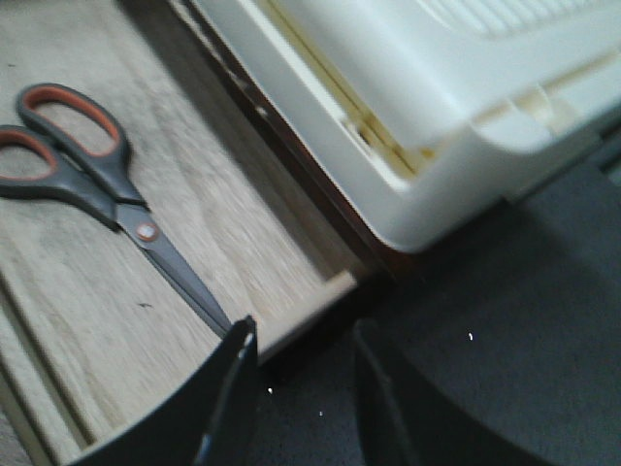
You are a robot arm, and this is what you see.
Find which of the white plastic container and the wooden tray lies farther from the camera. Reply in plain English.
Of the white plastic container and the wooden tray, the one farther from the camera is the wooden tray.
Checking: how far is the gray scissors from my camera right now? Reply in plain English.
The z-distance from the camera to the gray scissors is 0.268 m.
